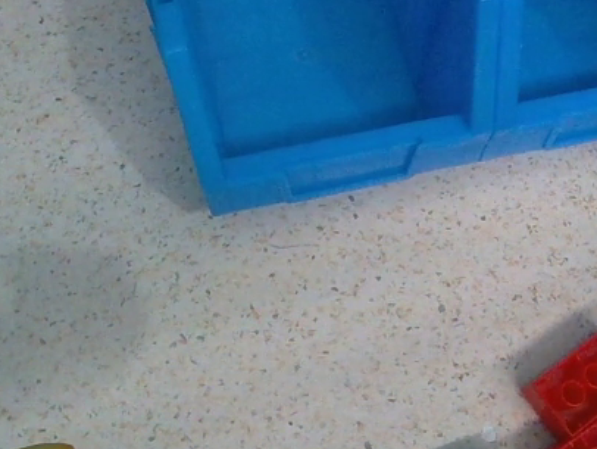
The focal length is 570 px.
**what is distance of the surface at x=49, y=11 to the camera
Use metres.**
0.409 m.

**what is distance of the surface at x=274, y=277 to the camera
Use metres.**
0.324 m.

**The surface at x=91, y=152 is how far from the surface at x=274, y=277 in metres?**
0.137 m.

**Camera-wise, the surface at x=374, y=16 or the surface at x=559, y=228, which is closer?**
The surface at x=559, y=228.

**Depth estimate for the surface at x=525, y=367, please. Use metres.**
0.297 m.

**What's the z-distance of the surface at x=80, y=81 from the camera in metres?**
0.384 m.

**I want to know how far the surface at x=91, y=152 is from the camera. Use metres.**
0.362 m.

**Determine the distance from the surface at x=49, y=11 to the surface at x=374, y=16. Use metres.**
0.218 m.

